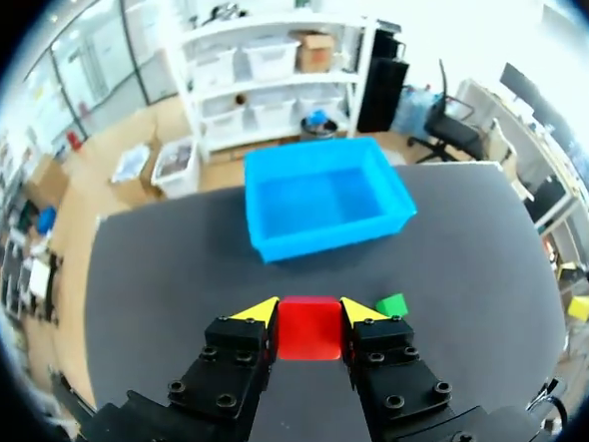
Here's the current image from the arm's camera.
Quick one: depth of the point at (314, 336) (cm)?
9.4 cm
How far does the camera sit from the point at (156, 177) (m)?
1.195 m
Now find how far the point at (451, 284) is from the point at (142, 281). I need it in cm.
52.5 cm
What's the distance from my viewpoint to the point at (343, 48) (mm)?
1166 mm
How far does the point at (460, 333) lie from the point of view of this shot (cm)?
22.3 cm
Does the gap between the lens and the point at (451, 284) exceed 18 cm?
yes
